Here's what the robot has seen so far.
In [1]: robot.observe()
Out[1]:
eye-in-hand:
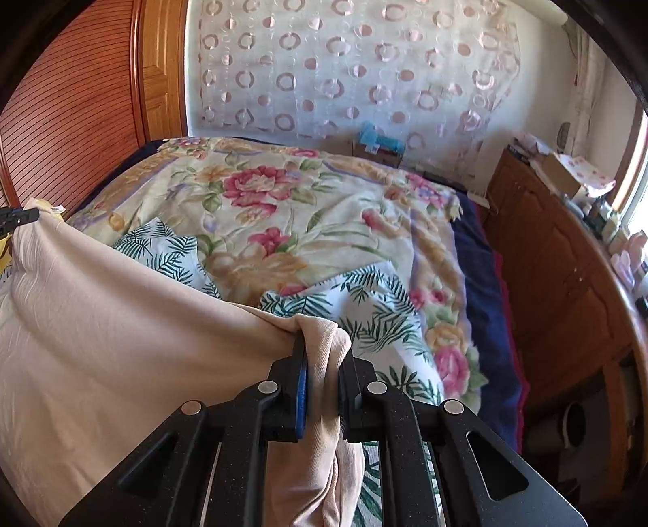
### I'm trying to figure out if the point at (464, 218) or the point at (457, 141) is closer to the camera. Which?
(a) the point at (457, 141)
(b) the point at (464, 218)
(b)

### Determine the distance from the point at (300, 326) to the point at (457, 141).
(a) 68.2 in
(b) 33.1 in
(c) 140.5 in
(a)

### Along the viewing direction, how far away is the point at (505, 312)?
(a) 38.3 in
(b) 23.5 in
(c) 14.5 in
(b)

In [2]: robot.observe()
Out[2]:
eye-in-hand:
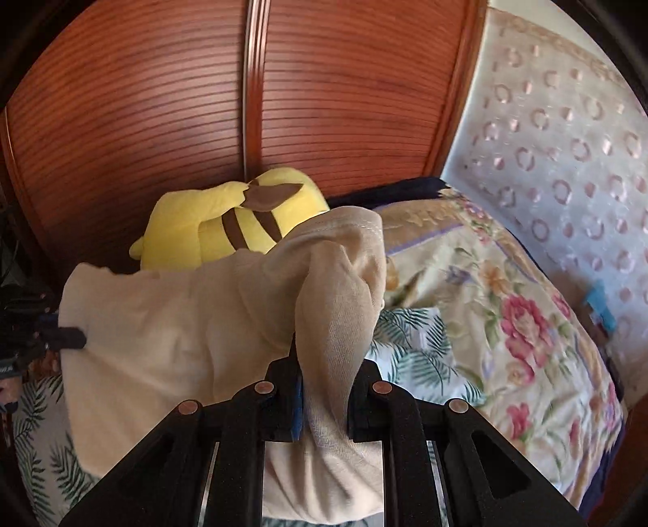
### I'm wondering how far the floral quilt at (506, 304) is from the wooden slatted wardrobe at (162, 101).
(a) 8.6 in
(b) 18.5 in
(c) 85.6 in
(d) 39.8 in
(d)

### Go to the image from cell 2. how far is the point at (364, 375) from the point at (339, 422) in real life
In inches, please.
0.8 in.

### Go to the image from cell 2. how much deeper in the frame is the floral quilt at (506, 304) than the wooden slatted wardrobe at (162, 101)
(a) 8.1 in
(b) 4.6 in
(a)

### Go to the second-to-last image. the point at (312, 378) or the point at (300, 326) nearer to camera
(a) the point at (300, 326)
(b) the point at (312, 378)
(b)

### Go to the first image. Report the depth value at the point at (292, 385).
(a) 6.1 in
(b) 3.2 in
(b)

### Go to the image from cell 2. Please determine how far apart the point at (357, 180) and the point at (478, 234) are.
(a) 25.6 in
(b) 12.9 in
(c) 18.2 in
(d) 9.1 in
(c)

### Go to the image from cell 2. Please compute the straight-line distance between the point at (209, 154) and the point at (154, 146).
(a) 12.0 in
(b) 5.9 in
(b)

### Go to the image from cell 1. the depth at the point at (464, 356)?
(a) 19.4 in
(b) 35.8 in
(a)

